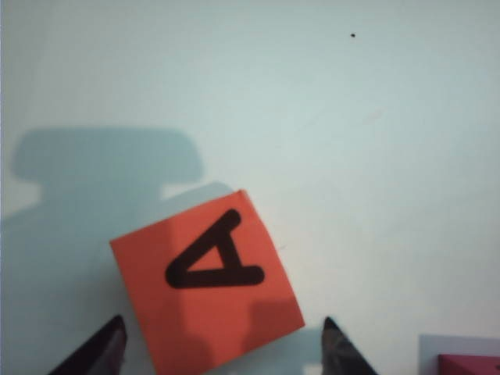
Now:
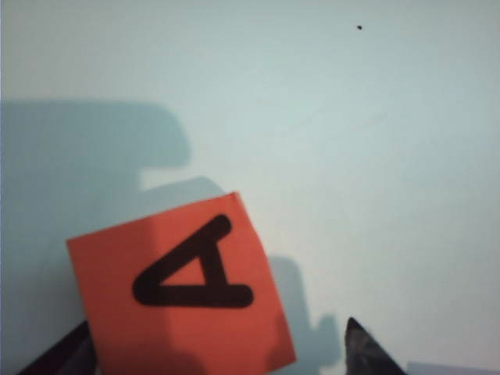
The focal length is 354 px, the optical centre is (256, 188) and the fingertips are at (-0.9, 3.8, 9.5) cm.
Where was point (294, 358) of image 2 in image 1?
[302, 323]
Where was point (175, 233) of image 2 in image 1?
[195, 228]
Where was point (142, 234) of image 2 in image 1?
[169, 231]
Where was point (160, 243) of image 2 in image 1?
[183, 237]
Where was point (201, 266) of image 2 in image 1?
[219, 253]
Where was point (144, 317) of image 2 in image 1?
[176, 298]
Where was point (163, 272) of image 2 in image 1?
[189, 260]
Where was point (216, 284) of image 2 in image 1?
[233, 267]
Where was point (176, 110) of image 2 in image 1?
[191, 128]
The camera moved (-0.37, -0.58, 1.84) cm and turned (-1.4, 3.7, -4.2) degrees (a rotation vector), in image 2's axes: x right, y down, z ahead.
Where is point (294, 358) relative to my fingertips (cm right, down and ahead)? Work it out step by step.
In image 1: (302, 323)
Lens distortion: small
Corrected for the turn = (302, 323) rotated by (1.4, -3.7, 4.2) degrees = (269, 315)
Shift in y = 315 - 358 = -43 px
Pixels from centre = 315 - 188 = 127 px
Depth = (focal length * move down - pixels from centre * move ahead) / shift = (354 * (-0.58) - 127 * 1.84) / (-43) = (-205.32 - 233.68) / (-43) = -439 / (-43) = 10.2 cm
Right of the camera = (x - centre x) * depth / focal length = (294 - 256) * 10.2 / 354 = 1.1 cm
Down from the camera = (y - centre y) * depth / focal length = (358 - 188) * 10.2 / 354 = 4.9 cm
From the fingertips = (right, down, depth) - fingertips = (1.1, 4.9, 10.2) - (-0.9, 3.8, 9.5) = (2.0, 1.1, 0.7) cm
Is that point where the fingertips would close? maybe
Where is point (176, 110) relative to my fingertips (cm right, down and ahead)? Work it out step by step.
In image 1: (191, 128)
Lens distortion: small
Corrected for the turn = (191, 128) rotated by (1.4, -3.7, 4.2) degrees = (172, 113)
Shift in x = 172 - 176 = -4 px, too small to triangulate
Estimated depth: about 15.1 cm
Right of the camera = (x - centre x) * depth / focal length = (176 - 256) * 15.1 / 354 = -3.4 cm
Down from the camera = (y - centre y) * depth / focal length = (110 - 188) * 15.1 / 354 = -3.3 cm
From the fingertips = (right, down, depth) - fingertips = (-3.4, -3.3, 15.1) - (-0.9, 3.8, 9.5) = (-2.5, -7.1, 5.6) cm
Is that point where the fingertips would close? no
